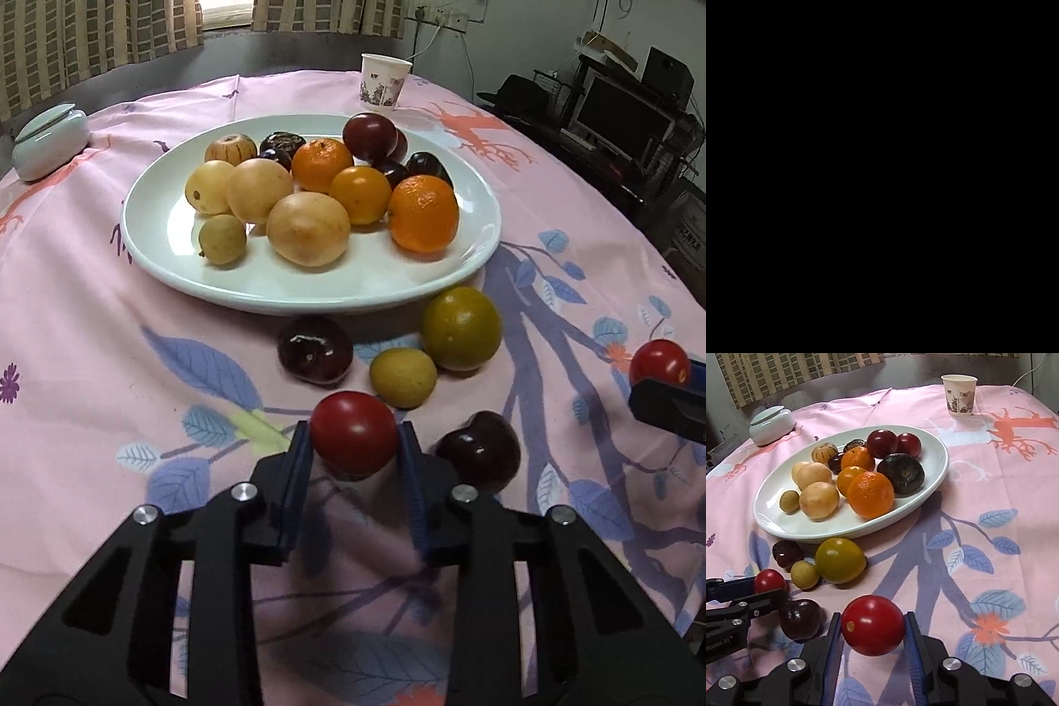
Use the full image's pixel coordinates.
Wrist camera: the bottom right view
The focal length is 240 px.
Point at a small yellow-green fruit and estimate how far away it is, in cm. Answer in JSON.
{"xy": [805, 574], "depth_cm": 20.3}
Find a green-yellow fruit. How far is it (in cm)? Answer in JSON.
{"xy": [840, 560], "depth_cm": 19.0}
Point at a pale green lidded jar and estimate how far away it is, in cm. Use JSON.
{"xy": [772, 424], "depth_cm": 52.6}
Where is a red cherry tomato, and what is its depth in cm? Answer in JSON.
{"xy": [768, 580], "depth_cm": 19.6}
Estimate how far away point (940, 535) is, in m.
0.210
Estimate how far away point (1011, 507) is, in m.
0.209
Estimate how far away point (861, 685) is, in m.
0.149
